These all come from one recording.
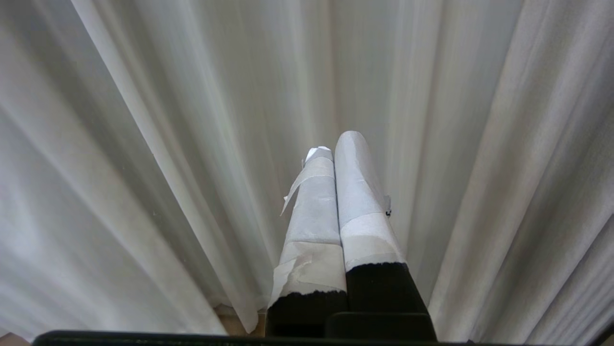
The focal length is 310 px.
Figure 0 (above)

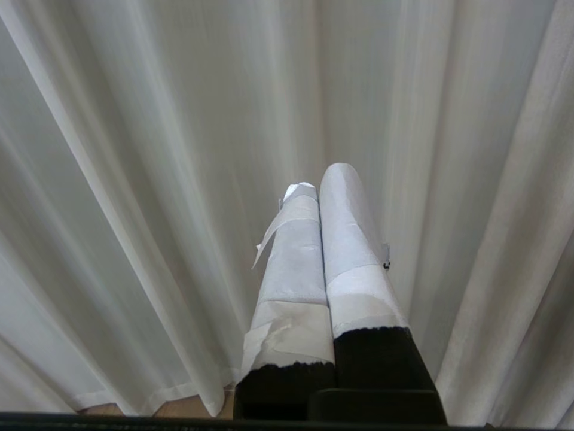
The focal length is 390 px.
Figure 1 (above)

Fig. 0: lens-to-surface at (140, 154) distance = 26.6 inches
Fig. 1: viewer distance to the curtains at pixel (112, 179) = 24.5 inches
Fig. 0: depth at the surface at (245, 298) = 40.3 inches
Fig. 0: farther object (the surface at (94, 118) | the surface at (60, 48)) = the surface at (94, 118)
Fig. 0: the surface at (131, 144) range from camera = 26.1 inches
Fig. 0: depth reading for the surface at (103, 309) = 37.9 inches
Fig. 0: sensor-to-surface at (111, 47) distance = 19.4 inches
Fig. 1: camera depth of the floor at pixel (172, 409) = 45.1 inches
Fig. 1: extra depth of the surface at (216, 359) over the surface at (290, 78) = 21.1 inches
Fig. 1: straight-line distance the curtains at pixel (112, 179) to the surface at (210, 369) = 24.6 inches
